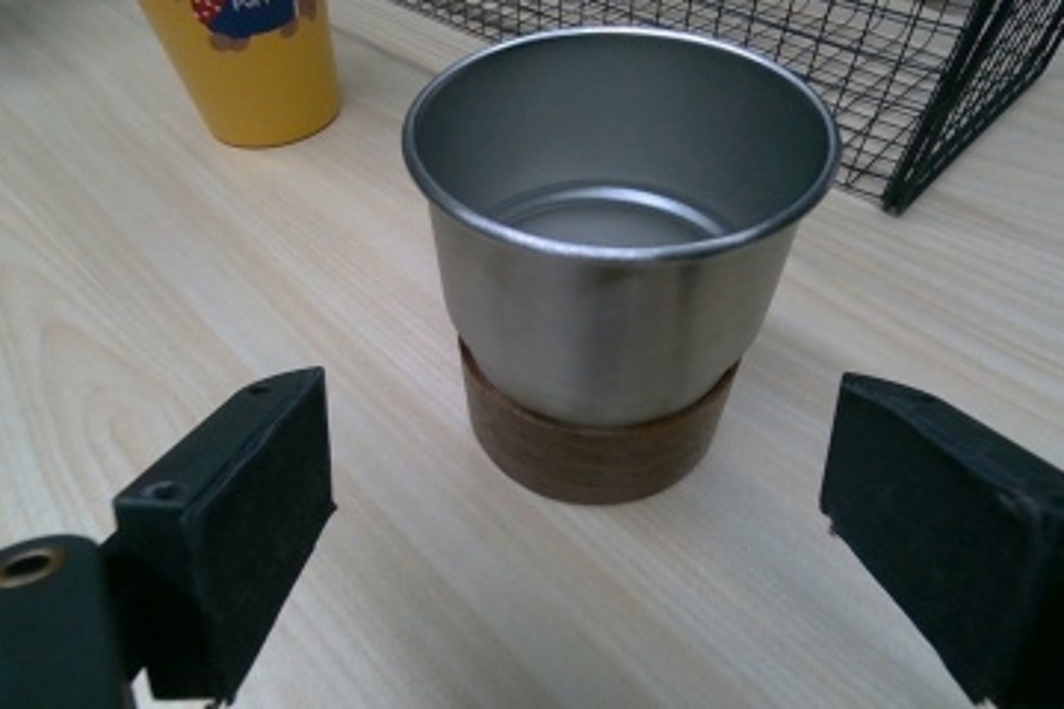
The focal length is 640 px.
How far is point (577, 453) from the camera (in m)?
0.142
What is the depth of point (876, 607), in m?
0.139
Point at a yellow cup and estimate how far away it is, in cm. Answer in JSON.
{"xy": [249, 54], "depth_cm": 24.0}
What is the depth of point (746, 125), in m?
0.138
